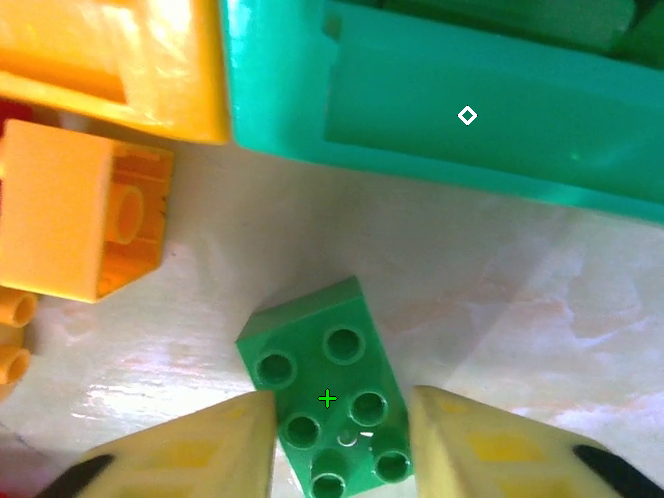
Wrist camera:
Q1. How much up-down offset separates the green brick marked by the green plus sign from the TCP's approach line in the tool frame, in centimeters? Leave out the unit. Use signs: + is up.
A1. 0.4

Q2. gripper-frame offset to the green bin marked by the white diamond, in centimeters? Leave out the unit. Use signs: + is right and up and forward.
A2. (1.9, 6.5, -0.3)

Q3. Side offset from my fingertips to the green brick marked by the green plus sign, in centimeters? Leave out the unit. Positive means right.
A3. -0.3

